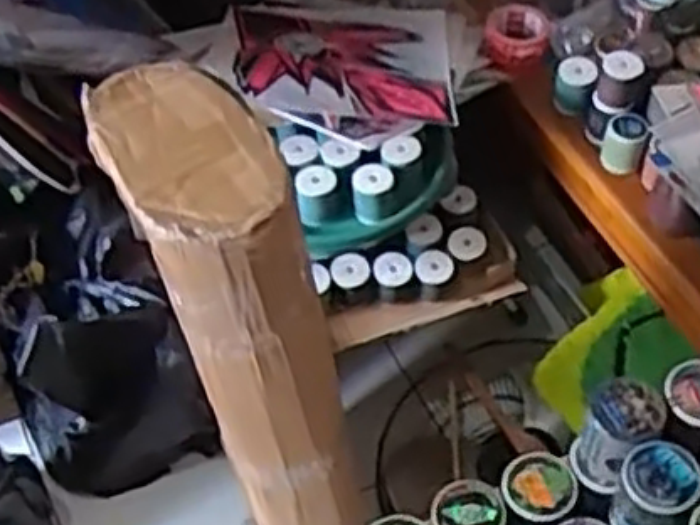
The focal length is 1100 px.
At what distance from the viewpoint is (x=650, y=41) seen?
1.606m

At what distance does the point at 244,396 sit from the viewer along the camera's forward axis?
3.862ft

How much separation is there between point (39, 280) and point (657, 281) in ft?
3.192

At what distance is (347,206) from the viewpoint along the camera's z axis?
1.539 metres

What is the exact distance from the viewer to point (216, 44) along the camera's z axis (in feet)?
5.464

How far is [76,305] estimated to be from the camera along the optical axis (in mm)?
1633

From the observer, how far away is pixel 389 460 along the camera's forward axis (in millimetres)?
1827

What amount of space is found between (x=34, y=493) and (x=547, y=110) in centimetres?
92.2

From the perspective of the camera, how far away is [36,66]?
5.011ft

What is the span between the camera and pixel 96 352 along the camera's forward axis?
1.603m

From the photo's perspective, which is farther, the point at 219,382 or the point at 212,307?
the point at 219,382

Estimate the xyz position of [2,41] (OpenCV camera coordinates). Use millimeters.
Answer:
(-451, -287, 1469)

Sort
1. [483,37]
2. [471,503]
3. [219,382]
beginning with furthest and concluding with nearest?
[483,37] → [219,382] → [471,503]

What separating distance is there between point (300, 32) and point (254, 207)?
2.390ft

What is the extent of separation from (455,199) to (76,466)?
0.742m

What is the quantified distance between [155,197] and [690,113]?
0.728 metres

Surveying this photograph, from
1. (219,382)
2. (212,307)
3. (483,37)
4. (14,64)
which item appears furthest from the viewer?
(483,37)

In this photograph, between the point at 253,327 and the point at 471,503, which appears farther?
the point at 253,327

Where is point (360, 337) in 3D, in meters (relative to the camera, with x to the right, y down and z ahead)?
(0.017, 0.111, 1.606)

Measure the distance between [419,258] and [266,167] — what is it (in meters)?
0.583

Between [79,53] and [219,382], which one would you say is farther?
[79,53]

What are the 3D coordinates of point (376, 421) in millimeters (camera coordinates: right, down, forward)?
(45, 269, 1843)

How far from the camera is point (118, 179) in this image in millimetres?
1051
